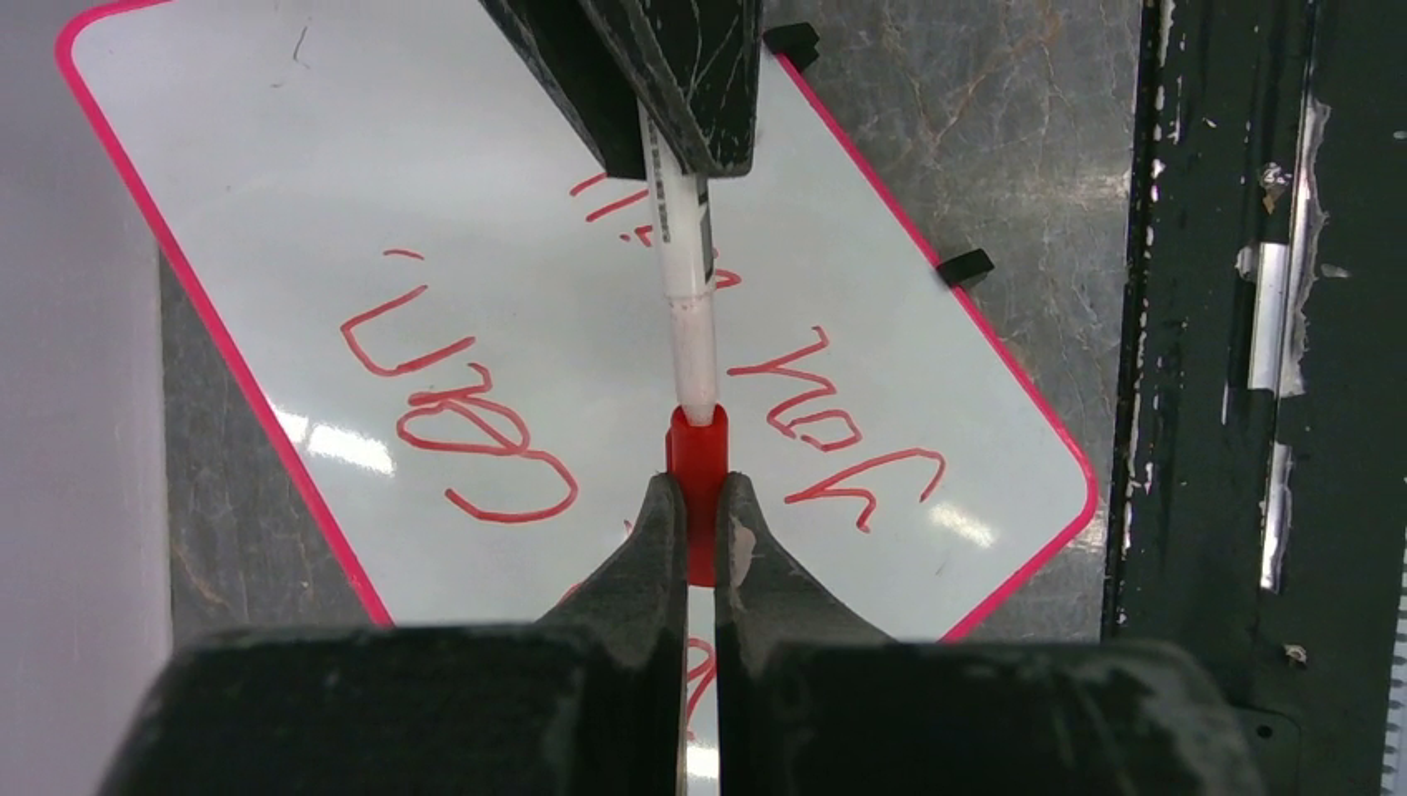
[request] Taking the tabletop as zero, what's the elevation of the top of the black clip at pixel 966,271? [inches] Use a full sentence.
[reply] Measured up from the tabletop, the highest point of the black clip at pixel 966,271 is at 1.1 inches.
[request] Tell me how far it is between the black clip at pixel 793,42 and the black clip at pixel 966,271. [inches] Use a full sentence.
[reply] A string stretched from the black clip at pixel 793,42 to the black clip at pixel 966,271 would measure 6.0 inches.
